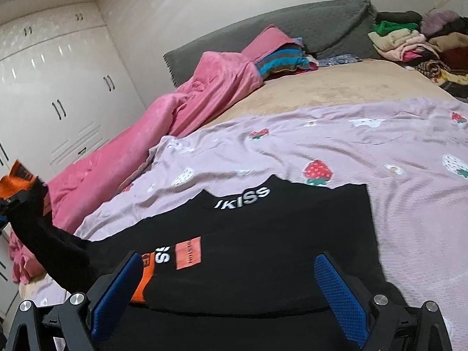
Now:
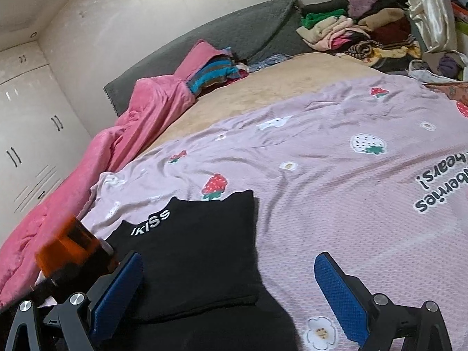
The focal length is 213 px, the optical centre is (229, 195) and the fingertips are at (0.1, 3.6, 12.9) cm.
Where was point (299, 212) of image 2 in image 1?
[412, 216]
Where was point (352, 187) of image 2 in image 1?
[451, 203]
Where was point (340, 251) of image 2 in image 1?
[447, 259]
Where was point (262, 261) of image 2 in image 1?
[384, 258]
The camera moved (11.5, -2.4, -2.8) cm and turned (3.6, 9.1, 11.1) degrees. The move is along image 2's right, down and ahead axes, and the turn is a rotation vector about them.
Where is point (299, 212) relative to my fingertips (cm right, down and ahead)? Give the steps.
Match in image 1: (412, 216)
Lens distortion: too large to triangulate
Depth by eye ≈ 26.1 cm
Right of the camera ≈ 9.1 cm
Down from the camera ≈ 2.2 cm
From the fingertips = (right, down, depth) − fingertips = (9.1, 2.2, 26.1) − (0.1, 3.6, 12.9) = (9.0, -1.4, 13.2) cm
Is that point where the fingertips would close? no
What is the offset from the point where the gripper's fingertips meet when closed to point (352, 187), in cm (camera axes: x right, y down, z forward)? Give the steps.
Match in image 1: (451, 203)
Lens distortion: too large to triangulate
Depth by eye ≈ 24.6 cm
Right of the camera ≈ 16.3 cm
Down from the camera ≈ -1.1 cm
From the fingertips = (right, down, depth) − fingertips = (16.3, -1.1, 24.6) − (0.1, 3.6, 12.9) = (16.2, -4.7, 11.7) cm
Is that point where the fingertips would close? no
